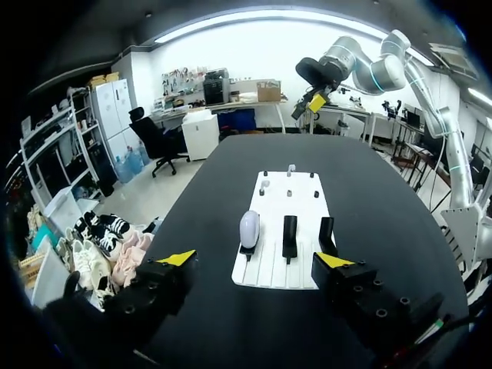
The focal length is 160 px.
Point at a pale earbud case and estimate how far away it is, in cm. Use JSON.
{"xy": [250, 227], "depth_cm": 22.1}
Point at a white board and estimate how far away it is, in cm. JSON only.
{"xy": [269, 270], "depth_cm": 21.7}
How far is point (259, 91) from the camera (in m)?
2.081
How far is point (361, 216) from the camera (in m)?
0.290
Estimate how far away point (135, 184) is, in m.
2.030
